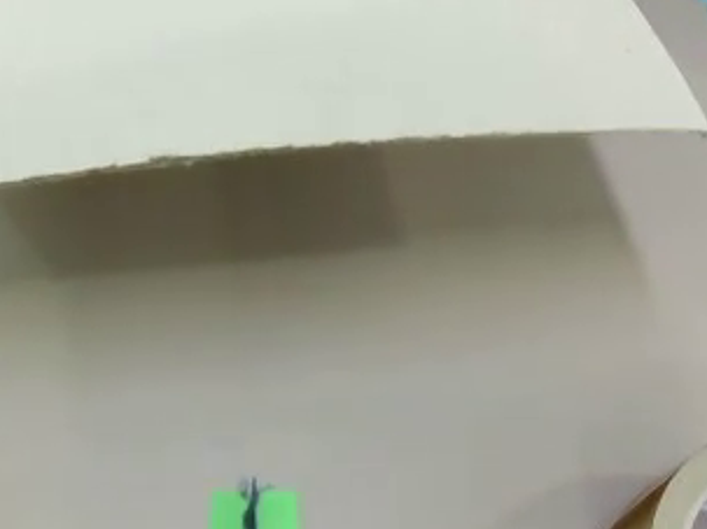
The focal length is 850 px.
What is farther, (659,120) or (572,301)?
(572,301)

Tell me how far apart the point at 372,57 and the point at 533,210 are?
0.143 m

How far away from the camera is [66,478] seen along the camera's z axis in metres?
0.317

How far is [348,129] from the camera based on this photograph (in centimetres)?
30.1

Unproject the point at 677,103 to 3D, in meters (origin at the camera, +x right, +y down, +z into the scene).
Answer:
(0.140, -0.068, 0.334)

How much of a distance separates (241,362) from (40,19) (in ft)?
0.559

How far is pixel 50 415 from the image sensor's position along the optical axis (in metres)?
0.331

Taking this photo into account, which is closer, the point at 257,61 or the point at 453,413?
the point at 257,61

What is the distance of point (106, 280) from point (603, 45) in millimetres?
249

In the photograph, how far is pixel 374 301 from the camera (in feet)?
1.260

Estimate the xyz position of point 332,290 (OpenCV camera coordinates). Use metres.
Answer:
(-0.010, 0.012, 0.384)

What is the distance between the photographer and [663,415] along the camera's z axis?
14.65 inches

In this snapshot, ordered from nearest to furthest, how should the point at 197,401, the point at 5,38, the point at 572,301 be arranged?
the point at 5,38 < the point at 197,401 < the point at 572,301

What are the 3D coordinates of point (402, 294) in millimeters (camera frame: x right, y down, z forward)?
(23, 14, 388)

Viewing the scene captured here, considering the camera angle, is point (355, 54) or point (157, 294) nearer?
point (355, 54)

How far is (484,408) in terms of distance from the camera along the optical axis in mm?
362

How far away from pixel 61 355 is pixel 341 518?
141 millimetres

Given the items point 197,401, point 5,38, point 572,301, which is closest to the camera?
point 5,38

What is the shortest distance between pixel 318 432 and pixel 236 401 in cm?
3.7

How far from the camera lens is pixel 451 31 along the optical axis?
33.9 cm

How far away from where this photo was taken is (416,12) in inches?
13.48

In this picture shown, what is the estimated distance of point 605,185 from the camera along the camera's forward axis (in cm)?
44.2

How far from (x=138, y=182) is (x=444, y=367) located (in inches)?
6.85
